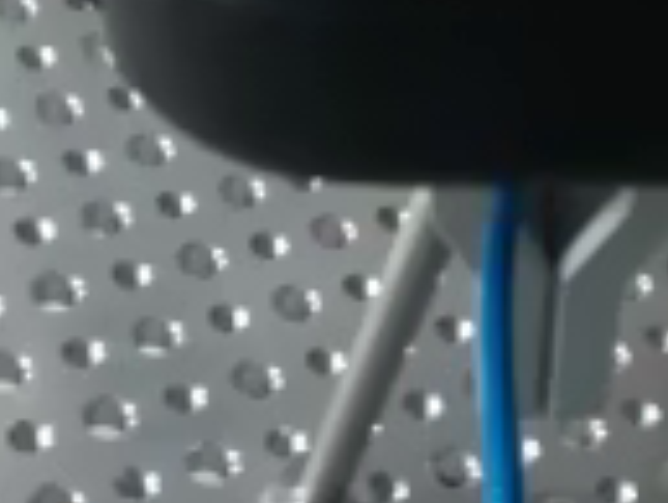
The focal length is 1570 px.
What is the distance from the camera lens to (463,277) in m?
0.315

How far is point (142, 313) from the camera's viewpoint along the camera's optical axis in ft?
0.967

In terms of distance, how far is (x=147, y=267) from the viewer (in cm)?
30.2

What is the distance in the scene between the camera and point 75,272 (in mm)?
297

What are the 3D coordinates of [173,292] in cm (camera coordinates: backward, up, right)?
(-29.9, -0.8, -3.0)

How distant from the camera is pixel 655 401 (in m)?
0.307

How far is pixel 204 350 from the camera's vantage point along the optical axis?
292 mm

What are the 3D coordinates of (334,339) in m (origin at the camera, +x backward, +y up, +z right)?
(-0.300, -0.017, 0.000)

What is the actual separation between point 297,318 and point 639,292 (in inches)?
2.89

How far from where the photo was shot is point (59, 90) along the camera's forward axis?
32.3 cm

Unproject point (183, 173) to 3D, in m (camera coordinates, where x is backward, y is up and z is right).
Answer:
(-0.317, 0.015, -0.030)

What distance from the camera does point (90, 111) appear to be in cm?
32.2

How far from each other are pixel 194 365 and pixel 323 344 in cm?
2.5

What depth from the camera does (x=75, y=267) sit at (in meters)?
0.298
